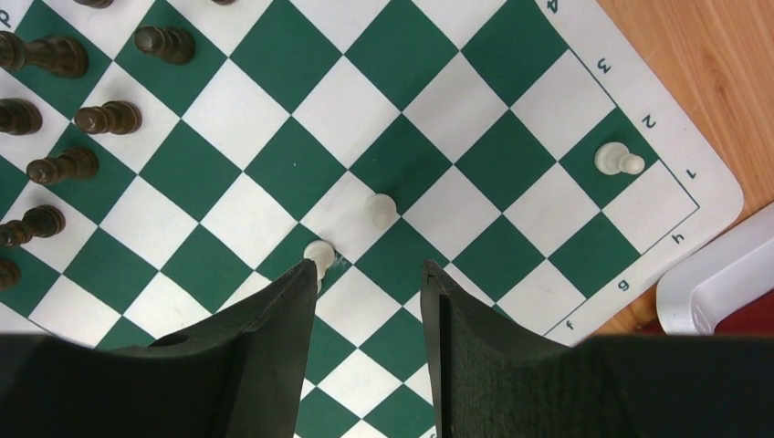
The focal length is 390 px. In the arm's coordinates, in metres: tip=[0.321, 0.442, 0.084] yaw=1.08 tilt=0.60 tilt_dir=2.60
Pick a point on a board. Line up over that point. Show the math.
Board: at (447, 104)
Where the gripper would land: (368, 226)
Error right in the picture: about 0.038 m
Error up in the picture: about 0.061 m
Picture right, in the arm's axes = (cos(yaw), sin(yaw)) = (cos(1.08), sin(1.08)) = (0.471, 0.882)
Picture up, in the arm's axes = (-sin(yaw), cos(yaw)) = (-0.882, 0.471)
Move = error right * picture right + error up * picture up = 0.038 * (0.471, 0.882) + 0.061 * (-0.882, 0.471) = (-0.036, 0.062) m
New position = tip + move = (0.321, 0.442) + (-0.036, 0.062) = (0.285, 0.504) m
Length of the move = sqrt((-0.036)^2 + 0.062^2) = 0.072 m
Already lined up (within 0.02 m)? 0.072 >= 0.02, so no
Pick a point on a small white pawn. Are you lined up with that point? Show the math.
Small white pawn: at (616, 160)
Where the gripper would land: (368, 226)
Error right in the picture: about 0.118 m
Error up in the picture: about 0.036 m
Picture right, in the arm's axes = (cos(yaw), sin(yaw)) = (cos(1.08), sin(1.08)) = (0.471, 0.882)
Picture up, in the arm's axes = (-sin(yaw), cos(yaw)) = (-0.882, 0.471)
Move = error right * picture right + error up * picture up = 0.118 * (0.471, 0.882) + 0.036 * (-0.882, 0.471) = (0.024, 0.121) m
New position = tip + move = (0.321, 0.442) + (0.024, 0.121) = (0.345, 0.563) m
Length of the move = sqrt(0.024^2 + 0.121^2) = 0.123 m
Lined up (within 0.02 m)? 0.123 >= 0.02, so no
